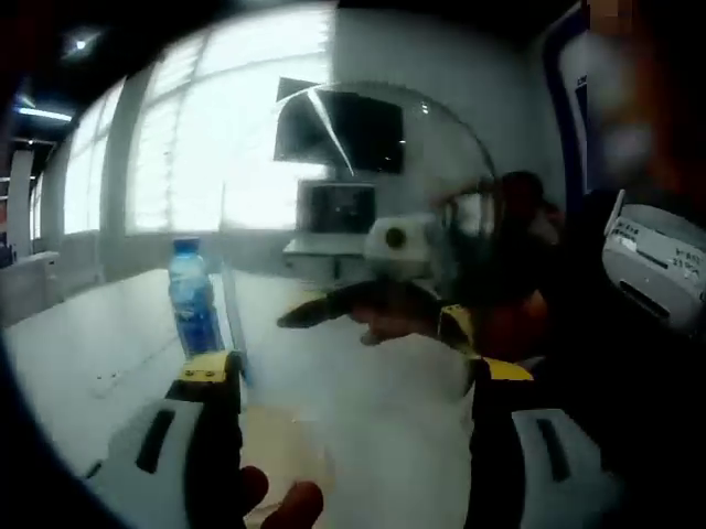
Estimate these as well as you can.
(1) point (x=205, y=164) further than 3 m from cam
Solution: No
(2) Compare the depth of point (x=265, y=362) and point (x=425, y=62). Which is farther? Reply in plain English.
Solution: It would be point (x=425, y=62).
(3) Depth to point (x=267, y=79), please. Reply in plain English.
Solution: It's about 1.079 m away.
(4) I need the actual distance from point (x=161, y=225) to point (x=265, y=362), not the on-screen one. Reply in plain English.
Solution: 1.603 m
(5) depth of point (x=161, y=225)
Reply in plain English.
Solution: About 1.232 m.
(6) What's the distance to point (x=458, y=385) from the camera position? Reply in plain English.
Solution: I'd say 0.288 m.
